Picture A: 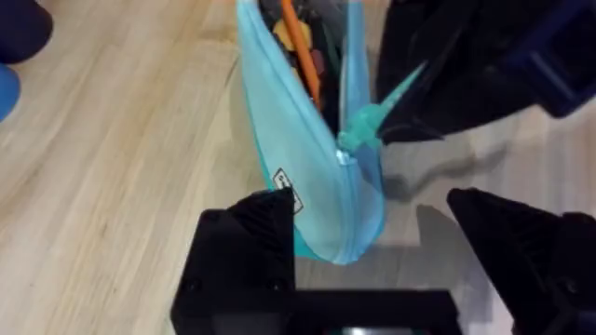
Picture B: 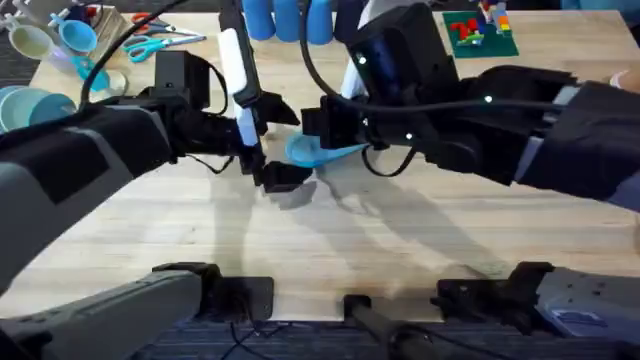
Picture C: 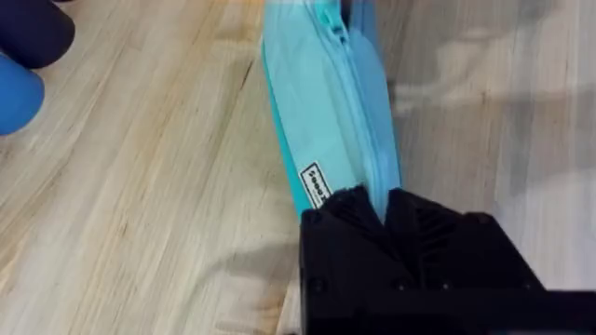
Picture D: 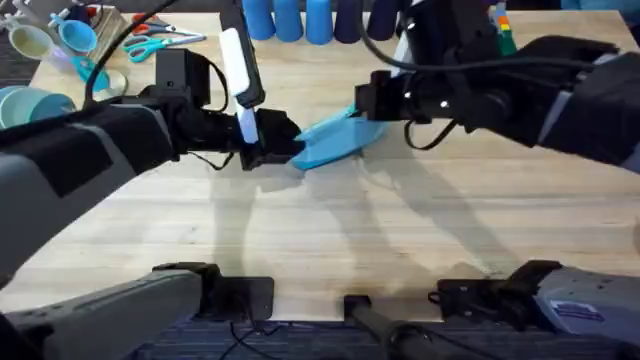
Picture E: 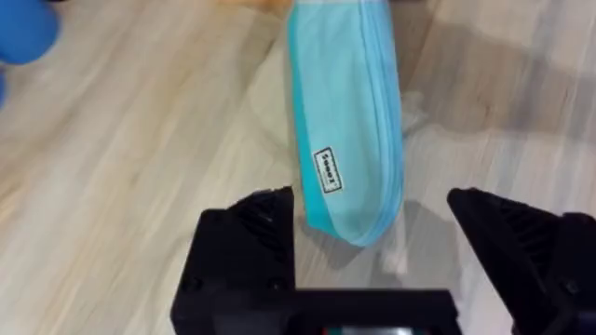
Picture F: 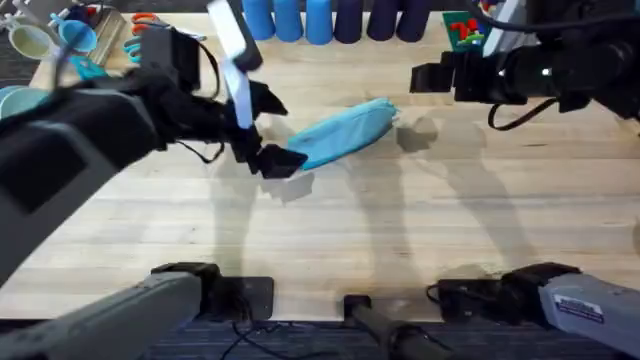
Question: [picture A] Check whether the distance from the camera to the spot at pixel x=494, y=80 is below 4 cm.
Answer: no

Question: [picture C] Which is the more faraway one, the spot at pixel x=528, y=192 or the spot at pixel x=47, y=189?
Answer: spot at pixel x=47, y=189

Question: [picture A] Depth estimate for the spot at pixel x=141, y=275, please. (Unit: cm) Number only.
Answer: 26.8

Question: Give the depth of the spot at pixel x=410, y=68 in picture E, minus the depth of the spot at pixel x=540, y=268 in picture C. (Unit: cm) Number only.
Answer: 7.7

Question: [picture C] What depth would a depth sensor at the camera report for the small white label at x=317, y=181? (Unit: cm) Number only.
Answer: 21.4

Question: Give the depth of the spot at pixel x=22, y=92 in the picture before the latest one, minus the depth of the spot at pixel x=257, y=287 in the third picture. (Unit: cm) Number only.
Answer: 5.6

